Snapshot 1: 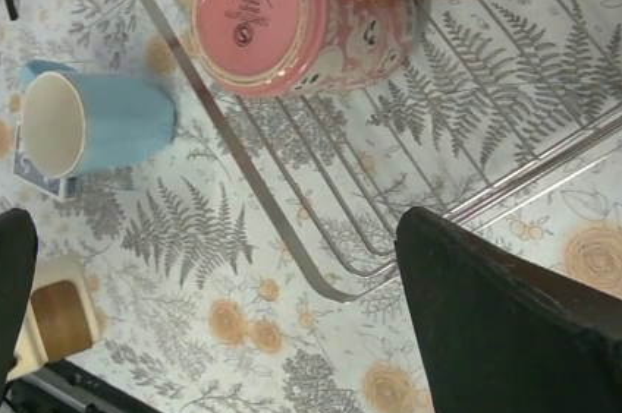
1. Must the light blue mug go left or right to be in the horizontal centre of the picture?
right
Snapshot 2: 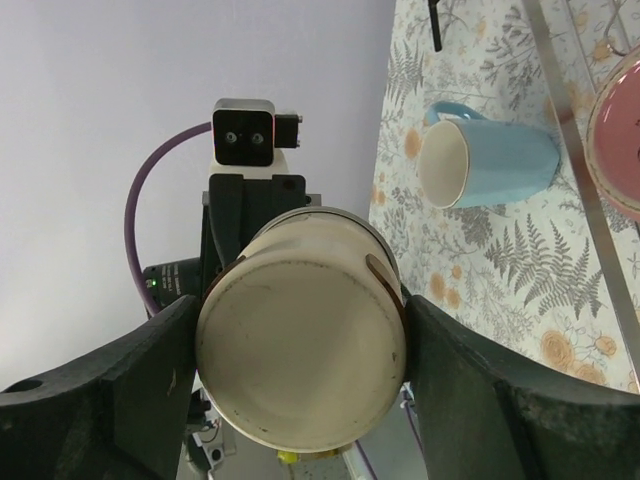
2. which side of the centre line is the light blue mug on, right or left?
right
